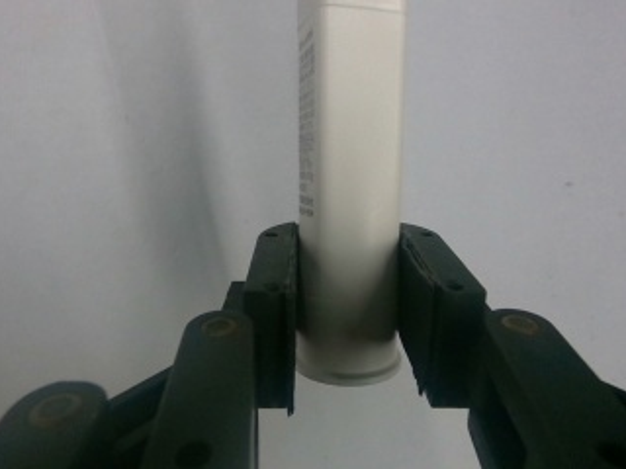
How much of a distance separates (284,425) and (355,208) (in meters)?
0.125

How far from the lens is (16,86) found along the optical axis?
127mm

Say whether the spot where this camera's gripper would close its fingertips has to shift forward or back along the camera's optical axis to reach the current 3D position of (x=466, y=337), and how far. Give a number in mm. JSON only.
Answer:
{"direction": "back", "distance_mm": 38}

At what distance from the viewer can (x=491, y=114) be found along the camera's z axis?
0.203 metres

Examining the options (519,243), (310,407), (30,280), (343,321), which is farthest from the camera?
(519,243)

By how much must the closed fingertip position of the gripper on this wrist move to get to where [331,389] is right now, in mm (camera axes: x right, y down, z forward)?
(0, 61, 72)

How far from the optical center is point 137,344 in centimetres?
14.9

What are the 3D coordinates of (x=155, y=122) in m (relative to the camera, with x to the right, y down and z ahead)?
(-0.054, -0.038, 0.144)

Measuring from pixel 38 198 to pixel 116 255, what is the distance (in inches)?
1.15

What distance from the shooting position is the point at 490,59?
19.9 cm

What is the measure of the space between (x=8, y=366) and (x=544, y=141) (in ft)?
0.820

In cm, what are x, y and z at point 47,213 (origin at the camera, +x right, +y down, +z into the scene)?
(-8.4, -0.7, 13.4)

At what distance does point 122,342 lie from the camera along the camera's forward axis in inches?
5.79

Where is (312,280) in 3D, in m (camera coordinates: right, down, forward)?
(0.000, 0.010, 0.092)

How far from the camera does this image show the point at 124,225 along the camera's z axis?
0.143m

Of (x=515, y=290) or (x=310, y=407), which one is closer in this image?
(x=310, y=407)

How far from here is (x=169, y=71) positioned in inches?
5.66

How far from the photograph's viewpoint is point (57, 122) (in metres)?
0.132

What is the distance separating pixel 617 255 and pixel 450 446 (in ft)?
0.499

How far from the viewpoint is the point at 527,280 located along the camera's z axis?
0.741ft

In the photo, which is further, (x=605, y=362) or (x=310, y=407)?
(x=605, y=362)

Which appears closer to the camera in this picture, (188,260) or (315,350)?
(315,350)

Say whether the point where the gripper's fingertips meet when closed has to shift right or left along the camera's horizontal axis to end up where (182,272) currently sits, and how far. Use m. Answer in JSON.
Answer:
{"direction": "left", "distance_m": 0.054}

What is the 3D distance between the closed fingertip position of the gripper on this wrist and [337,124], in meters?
0.041

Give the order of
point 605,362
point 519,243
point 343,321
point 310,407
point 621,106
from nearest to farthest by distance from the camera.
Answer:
point 343,321 → point 310,407 → point 519,243 → point 621,106 → point 605,362

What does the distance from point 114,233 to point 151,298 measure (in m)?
0.026
